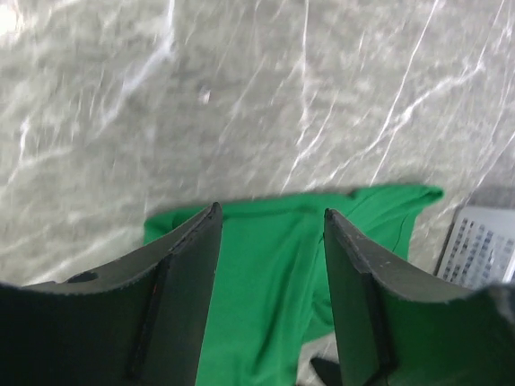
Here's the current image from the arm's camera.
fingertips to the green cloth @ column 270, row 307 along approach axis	3.0 cm.
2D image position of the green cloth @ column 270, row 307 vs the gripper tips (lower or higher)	Lower.
